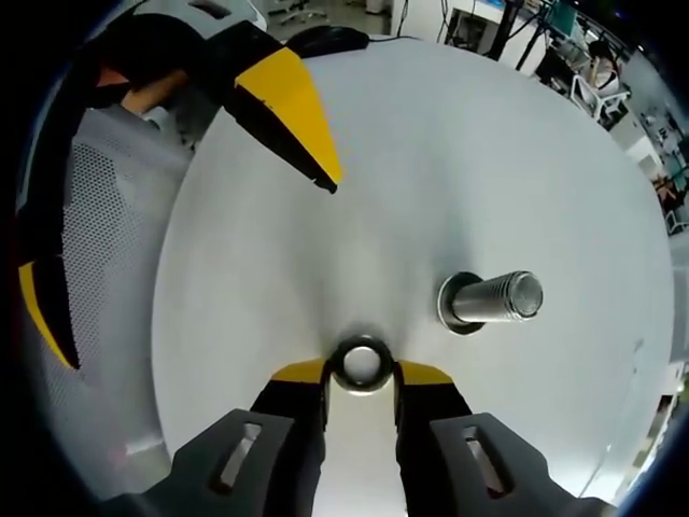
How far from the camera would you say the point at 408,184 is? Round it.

14 cm.

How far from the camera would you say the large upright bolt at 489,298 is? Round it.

8 cm.

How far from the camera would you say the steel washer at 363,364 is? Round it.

12 cm.

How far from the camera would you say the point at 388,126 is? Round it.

16 cm.

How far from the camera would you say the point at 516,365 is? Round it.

11 cm.

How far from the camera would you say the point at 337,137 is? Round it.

16 cm.

